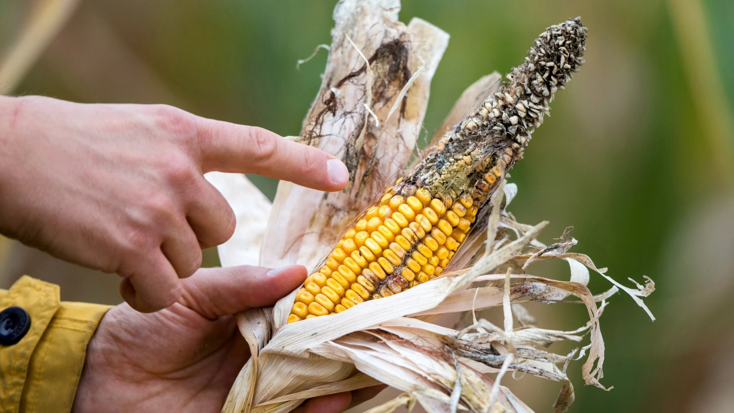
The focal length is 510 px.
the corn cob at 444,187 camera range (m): 0.215
